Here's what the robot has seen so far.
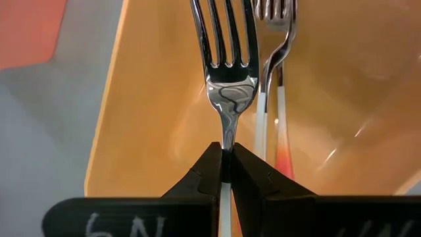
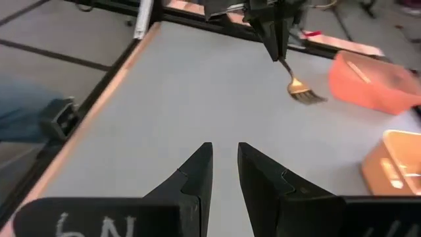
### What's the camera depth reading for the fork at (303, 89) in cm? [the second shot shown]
52.3

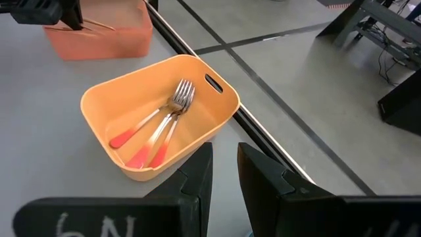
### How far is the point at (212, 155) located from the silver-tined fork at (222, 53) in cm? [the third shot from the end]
4.4

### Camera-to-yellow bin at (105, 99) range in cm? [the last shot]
31.2

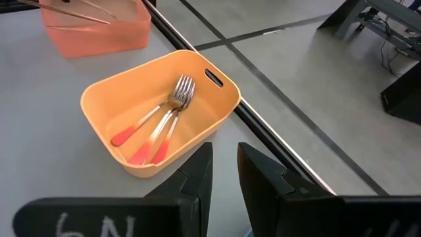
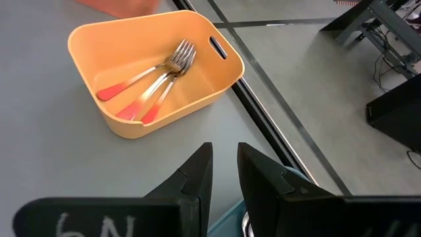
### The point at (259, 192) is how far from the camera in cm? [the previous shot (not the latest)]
7.9

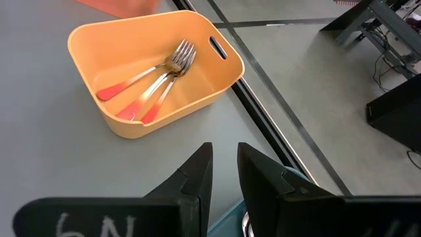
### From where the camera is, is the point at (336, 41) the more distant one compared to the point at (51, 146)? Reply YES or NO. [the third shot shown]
YES.

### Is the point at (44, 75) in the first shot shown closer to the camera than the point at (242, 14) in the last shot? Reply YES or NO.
YES.

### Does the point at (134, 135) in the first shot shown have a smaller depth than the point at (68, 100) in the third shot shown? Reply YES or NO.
YES.

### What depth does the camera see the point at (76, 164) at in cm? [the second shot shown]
31.1

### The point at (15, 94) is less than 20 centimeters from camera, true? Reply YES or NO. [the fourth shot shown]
NO.

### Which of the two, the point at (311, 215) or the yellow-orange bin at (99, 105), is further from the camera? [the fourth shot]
yellow-orange bin at (99, 105)

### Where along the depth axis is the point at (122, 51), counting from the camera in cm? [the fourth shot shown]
45.8

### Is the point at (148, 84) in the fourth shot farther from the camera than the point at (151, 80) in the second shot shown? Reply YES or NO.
NO.

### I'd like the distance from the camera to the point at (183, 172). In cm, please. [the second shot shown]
7.3

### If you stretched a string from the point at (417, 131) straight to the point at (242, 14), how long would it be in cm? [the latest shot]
189.6

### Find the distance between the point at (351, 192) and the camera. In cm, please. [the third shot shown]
140.4

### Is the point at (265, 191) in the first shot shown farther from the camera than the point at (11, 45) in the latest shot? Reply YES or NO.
NO.

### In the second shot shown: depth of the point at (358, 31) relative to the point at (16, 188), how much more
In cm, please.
280.3

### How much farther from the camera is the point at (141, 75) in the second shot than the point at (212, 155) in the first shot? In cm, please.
37.2

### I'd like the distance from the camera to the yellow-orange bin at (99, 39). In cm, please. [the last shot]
27.6

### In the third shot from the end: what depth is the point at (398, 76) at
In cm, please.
229.1

